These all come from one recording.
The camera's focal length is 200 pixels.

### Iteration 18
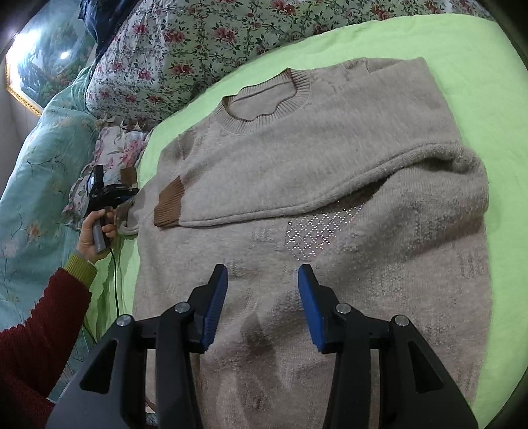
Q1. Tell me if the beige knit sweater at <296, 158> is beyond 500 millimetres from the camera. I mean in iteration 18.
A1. No


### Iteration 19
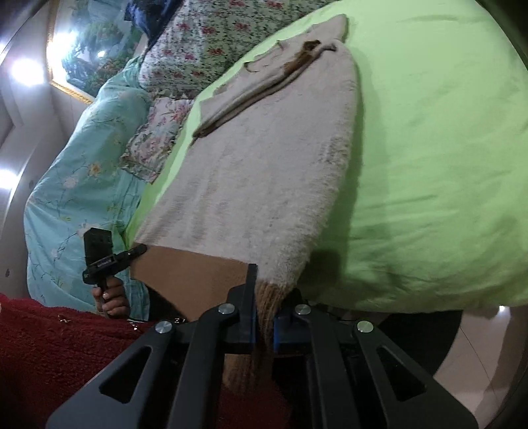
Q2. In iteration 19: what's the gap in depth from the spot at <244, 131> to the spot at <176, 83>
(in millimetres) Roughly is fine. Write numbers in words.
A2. Four hundred thirty millimetres


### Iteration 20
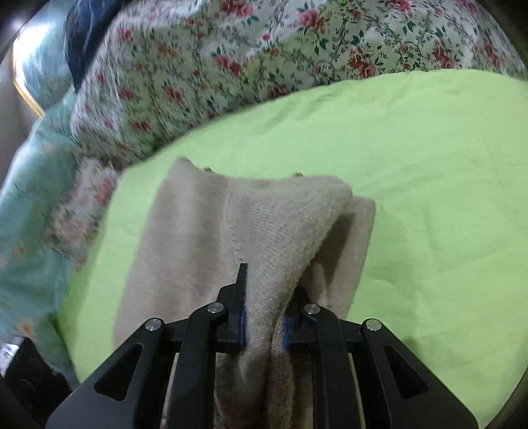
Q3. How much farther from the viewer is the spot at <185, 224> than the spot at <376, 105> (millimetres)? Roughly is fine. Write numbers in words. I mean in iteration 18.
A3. One hundred fourteen millimetres

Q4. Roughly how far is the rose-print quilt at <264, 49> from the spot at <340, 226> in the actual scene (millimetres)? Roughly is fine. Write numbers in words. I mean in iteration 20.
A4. Two hundred sixty-three millimetres

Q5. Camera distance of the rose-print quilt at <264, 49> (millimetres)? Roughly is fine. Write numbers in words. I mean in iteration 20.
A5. Two hundred fifteen millimetres

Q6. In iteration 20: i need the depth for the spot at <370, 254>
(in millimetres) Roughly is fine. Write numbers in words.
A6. One hundred thirty-one millimetres

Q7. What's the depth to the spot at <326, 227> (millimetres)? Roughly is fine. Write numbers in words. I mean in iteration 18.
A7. One hundred fifty-nine millimetres

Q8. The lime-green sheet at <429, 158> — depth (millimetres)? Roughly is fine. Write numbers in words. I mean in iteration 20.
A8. One hundred twenty-nine millimetres

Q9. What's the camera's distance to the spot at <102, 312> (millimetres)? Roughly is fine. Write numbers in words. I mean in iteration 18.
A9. Three hundred eighty-three millimetres

